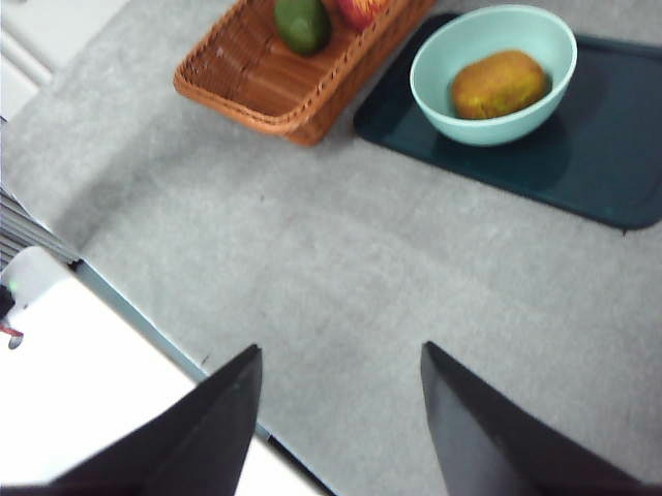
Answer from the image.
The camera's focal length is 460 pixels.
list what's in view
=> basket, green fruit, red fruit, bowl, brownish-yellow item, dark tray, gripper fingers
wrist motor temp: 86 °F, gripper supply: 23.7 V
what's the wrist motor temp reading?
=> The wrist motor temp is 86 °F.
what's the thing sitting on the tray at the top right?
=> It's a light teal bowl with a brownish-yellow oval item in it.
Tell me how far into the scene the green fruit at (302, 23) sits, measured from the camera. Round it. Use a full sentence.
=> Along the camera's viewing axis, the green fruit at (302, 23) is 0.47 m out.
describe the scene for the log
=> A grey tabletop has a brown woven basket holding a green and a red fruit near the top. To its right, a dark tray carries a pale bowl with a brownish-yellow oval item inside. Two dark gripper fingers show at the bottom, with nothing held between them.
